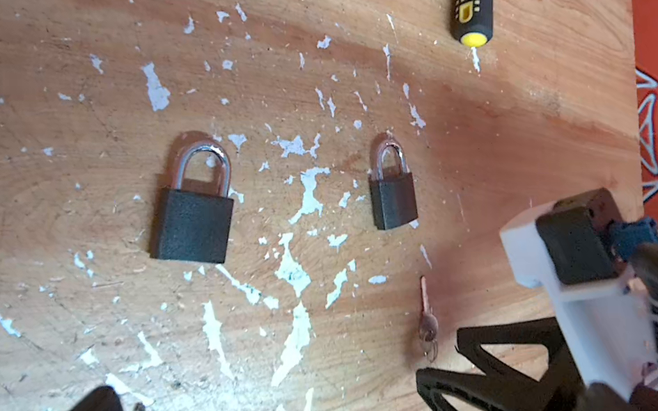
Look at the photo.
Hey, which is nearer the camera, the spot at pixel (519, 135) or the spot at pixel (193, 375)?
The spot at pixel (193, 375).
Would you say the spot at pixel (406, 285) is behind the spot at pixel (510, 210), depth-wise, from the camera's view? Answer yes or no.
No.
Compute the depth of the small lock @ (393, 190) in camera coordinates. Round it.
29 centimetres.
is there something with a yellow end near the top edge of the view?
Yes, a black object with a yellow end is partly visible at the top.
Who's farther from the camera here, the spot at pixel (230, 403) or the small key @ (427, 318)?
The small key @ (427, 318).
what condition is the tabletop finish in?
worn, with pale chipped patches
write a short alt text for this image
Two dark padlocks and a small key lie on a worn wooden surface beside a robot gripper.
